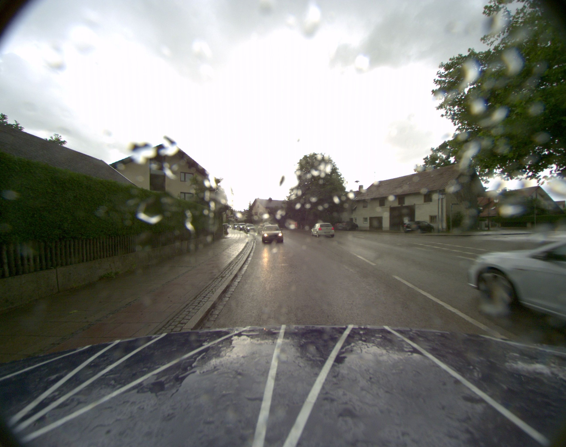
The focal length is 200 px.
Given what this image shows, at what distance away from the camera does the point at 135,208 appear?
6.31 meters

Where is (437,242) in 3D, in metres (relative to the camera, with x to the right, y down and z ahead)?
(10.63, 1.16, 13.81)

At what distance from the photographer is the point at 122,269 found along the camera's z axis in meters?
5.75

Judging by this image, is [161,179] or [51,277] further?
[161,179]

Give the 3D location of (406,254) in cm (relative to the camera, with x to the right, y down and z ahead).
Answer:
(580, 136, 942)

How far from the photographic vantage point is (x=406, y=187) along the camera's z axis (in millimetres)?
28966

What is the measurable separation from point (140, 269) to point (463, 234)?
1052 inches

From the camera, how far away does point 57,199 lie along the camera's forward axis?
404 centimetres

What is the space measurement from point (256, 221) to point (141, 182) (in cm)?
3943

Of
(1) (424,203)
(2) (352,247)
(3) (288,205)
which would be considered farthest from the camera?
(3) (288,205)

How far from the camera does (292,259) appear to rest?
30.1 feet

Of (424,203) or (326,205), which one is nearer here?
(424,203)

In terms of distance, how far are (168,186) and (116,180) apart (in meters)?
19.9

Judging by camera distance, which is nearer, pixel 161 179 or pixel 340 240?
pixel 340 240

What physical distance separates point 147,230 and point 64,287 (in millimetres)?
2974

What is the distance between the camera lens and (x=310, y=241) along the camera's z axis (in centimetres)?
1641

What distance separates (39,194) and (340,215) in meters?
36.3

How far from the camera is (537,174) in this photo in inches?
417

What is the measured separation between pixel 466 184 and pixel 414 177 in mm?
6295

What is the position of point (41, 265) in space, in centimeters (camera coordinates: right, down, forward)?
(-515, 84, 422)

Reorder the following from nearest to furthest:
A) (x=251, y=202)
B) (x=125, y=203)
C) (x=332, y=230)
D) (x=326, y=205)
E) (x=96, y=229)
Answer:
(x=96, y=229)
(x=125, y=203)
(x=332, y=230)
(x=326, y=205)
(x=251, y=202)

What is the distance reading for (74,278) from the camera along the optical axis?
173 inches

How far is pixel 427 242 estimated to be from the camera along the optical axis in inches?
536
